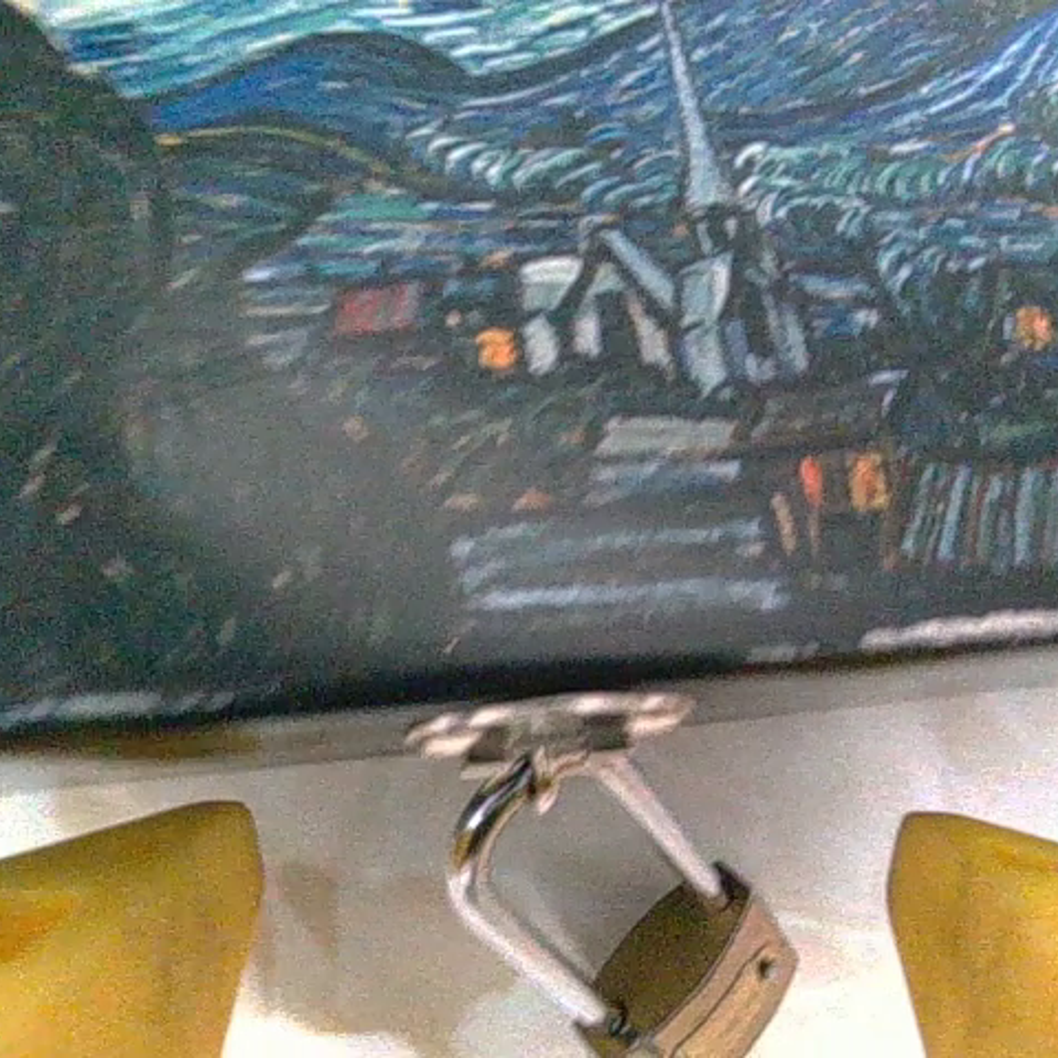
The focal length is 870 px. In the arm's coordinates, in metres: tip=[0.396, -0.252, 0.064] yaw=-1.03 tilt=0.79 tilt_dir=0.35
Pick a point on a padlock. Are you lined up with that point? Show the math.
Padlock: pixel (699, 975)
Where the gripper would land if lowered straight down: (521, 841)
Offset right in the picture ≈ 0.019 m
Offset up in the picture ≈ -0.016 m
Picture right, in the arm's axes = (cos(yaw), sin(yaw)) = (cos(-1.03), sin(-1.03)) = (0.515, -0.857)
Picture up, in the arm's axes = (-sin(yaw), cos(yaw)) = (0.857, 0.515)
Move = offset right × picture right + offset up × picture up = 0.019 × (0.515, -0.857) + (-0.016) × (0.857, 0.515) = (-0.004, -0.025) m
Goal = tip + move = (0.396, -0.252) + (-0.004, -0.025) = (0.392, -0.277) m
Length of the move = √((-0.004)² + (-0.025)²) = 0.025 m
Lined up (within 0.02 m)? 0.025 ≥ 0.02, so no
